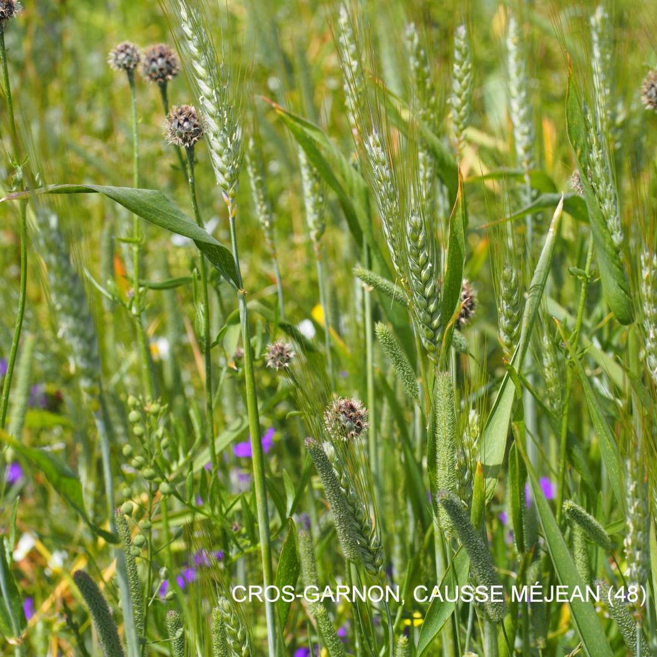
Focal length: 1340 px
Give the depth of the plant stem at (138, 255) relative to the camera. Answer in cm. 62.6
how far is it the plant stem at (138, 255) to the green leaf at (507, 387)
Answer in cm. 19.7
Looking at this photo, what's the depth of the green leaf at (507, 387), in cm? 54.2
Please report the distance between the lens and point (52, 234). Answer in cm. 51.9
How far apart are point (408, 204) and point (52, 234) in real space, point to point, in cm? 13.8
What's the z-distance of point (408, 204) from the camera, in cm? 51.6
